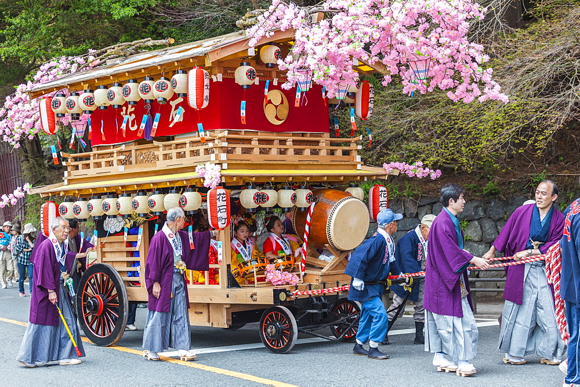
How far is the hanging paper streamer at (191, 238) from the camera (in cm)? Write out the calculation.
Edges: (189, 225), (192, 249)
Real size ≈ 31.8 cm
Size in the image = sqrt((192 - 189)^2 + (249 - 225)^2) = 24 px
Focal length ≈ 670 px
Depth = focal length * real size / size in the image = 670 * 31.8 / 24 = 887.8 cm
